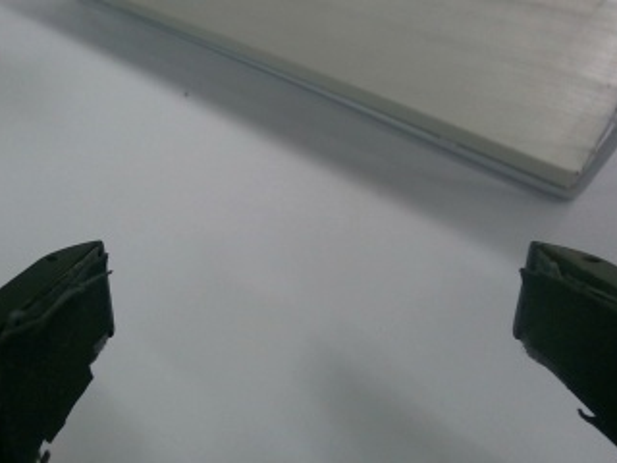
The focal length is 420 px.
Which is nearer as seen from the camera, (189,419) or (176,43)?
(189,419)

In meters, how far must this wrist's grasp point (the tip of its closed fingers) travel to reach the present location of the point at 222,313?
0.070

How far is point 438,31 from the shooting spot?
25.2cm

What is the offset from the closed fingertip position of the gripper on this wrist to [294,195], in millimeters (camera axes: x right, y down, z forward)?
(-7, -24, 90)

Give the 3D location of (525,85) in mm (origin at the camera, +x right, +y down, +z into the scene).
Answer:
(109, -74, 220)

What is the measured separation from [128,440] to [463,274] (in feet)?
0.464

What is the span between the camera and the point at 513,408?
14.6 cm

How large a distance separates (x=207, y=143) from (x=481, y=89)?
0.145 metres

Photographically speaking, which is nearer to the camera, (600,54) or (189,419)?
(189,419)

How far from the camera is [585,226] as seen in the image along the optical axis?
0.612 feet

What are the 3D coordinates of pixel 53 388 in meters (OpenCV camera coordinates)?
(-0.042, 0.026, 0.065)

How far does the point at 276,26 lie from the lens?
0.871ft

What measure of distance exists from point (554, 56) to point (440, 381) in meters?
0.187

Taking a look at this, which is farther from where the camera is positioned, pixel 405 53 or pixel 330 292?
pixel 405 53

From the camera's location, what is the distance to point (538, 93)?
0.708 ft

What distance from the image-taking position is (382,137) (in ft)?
0.732

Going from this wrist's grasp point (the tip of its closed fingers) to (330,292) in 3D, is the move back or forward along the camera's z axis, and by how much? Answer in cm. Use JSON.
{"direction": "forward", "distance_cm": 6.0}

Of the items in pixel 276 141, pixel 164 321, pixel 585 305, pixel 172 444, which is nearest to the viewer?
pixel 585 305

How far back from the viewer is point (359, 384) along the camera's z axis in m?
0.151

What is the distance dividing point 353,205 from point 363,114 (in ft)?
0.208

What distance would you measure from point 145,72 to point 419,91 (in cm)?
17.5

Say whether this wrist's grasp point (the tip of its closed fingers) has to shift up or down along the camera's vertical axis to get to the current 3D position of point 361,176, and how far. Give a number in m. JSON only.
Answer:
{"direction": "up", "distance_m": 0.033}

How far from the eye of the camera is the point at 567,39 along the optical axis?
24.2cm

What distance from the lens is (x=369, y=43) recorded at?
0.815 ft

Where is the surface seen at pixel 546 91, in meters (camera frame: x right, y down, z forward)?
(0.117, -0.069, 0.216)

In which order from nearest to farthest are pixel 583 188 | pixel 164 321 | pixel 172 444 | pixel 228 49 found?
pixel 172 444, pixel 164 321, pixel 583 188, pixel 228 49

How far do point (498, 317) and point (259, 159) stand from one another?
0.131 m
